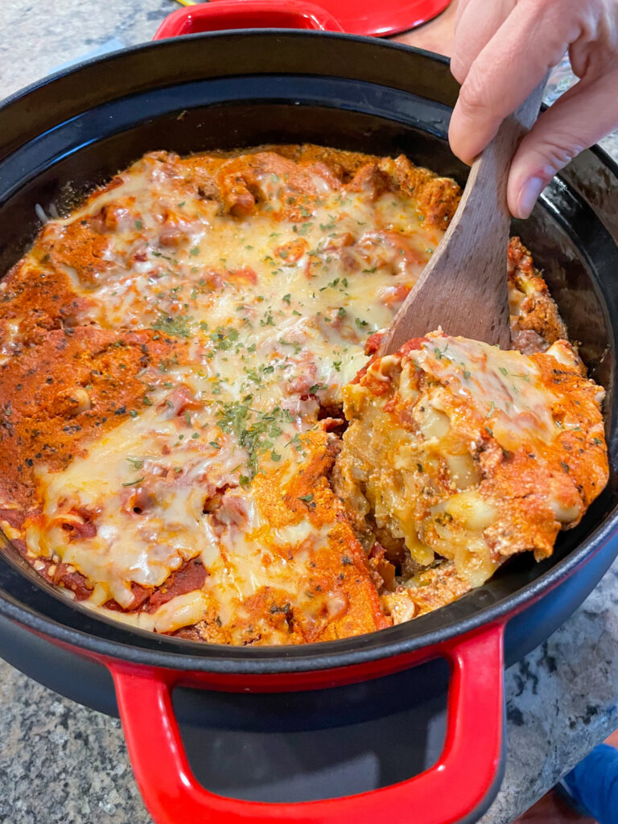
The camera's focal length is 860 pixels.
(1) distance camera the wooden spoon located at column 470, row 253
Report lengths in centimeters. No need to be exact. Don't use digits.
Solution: Thirty-six centimetres
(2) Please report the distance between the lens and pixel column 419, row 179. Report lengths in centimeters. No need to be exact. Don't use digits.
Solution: Forty-five centimetres
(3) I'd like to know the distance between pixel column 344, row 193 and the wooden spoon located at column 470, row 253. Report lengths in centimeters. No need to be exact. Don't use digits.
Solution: Eleven centimetres
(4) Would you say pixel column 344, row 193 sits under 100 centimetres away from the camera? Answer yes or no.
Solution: Yes
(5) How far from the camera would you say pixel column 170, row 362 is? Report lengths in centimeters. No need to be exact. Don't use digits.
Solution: Thirty-nine centimetres
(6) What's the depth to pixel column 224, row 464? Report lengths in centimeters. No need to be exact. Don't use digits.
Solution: Thirty-six centimetres
